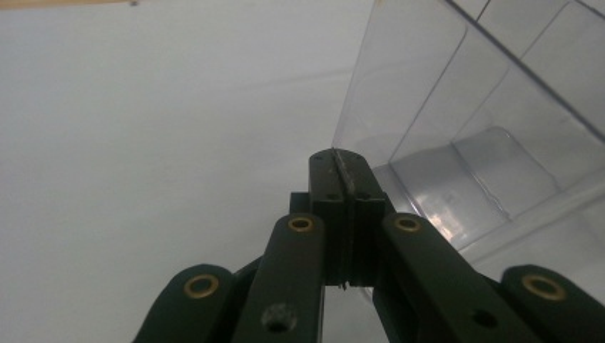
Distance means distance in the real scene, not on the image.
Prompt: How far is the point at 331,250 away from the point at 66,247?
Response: Roughly 4.4 in.

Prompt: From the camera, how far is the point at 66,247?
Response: Roughly 4.8 in.

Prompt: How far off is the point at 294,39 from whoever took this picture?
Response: Roughly 8.3 in.

